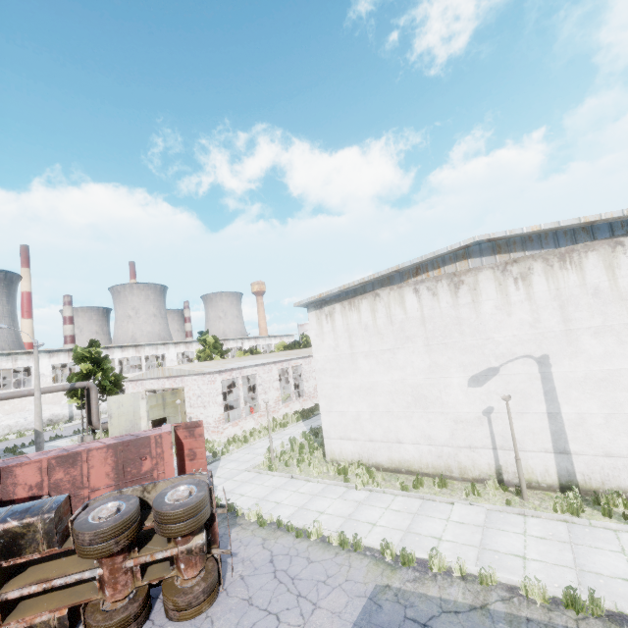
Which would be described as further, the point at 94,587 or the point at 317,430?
the point at 317,430

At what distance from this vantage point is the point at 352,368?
14.7 metres

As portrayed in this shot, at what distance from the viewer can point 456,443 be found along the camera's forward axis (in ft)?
39.9

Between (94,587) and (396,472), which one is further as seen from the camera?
(396,472)

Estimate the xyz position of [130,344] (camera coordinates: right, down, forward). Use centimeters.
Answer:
(-2928, 492, 4997)

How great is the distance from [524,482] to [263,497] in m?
9.53

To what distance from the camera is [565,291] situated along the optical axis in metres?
10.4

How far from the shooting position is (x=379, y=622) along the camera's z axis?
6.51 m

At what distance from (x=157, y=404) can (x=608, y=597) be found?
23.6 meters

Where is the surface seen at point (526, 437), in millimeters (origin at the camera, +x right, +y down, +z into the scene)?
(7389, 4283, 10922)

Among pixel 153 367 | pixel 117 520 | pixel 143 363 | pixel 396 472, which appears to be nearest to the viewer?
pixel 117 520

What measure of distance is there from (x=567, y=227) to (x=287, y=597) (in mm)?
13295

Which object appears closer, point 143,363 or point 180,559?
point 180,559

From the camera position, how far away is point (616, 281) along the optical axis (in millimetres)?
9688

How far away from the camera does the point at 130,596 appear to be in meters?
7.41

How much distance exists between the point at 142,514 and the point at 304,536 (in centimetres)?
484

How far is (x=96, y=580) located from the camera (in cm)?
771

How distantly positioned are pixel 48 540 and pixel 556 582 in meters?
11.2

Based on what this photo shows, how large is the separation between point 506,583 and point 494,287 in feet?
28.3

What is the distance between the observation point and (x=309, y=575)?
26.6ft

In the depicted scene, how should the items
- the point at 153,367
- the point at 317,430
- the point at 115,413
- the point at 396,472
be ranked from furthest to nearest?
the point at 153,367
the point at 115,413
the point at 317,430
the point at 396,472

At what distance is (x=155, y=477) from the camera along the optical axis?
41.1ft

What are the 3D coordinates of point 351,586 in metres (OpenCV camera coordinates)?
(0.91, 6.56, 7.57)
